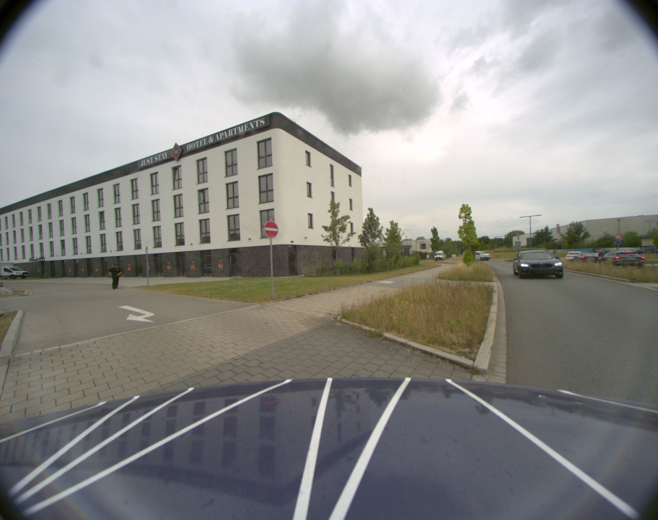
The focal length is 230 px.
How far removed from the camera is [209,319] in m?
6.21

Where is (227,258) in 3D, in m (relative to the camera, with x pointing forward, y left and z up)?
(23.04, 10.30, 0.36)

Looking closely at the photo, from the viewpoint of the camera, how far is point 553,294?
8.91m

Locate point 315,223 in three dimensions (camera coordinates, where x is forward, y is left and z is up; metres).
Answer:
(24.28, 1.50, 4.12)

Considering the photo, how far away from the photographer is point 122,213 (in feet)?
99.5

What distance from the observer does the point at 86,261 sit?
114 feet

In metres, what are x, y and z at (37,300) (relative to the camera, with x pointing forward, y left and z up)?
(13.07, 16.55, -2.15)

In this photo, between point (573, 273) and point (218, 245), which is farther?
point (218, 245)

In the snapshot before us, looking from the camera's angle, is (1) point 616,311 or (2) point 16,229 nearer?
(1) point 616,311

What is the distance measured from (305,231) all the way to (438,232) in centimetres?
3630

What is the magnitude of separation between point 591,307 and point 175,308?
13129 millimetres

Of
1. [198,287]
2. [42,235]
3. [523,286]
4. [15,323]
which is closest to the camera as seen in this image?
[15,323]

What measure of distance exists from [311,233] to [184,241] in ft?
46.7

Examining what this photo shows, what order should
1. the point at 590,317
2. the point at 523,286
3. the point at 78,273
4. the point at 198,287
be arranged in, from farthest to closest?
the point at 78,273 > the point at 198,287 > the point at 523,286 > the point at 590,317

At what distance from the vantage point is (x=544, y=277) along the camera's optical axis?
15.1m

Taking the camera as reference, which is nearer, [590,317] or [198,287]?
[590,317]

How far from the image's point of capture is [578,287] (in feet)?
33.7

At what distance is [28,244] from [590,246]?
128 m

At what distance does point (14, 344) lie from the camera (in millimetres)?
4784

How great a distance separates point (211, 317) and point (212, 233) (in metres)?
19.9

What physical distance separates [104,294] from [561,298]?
22.9 meters

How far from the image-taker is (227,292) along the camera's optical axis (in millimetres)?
11597

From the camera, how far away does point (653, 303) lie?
658 cm
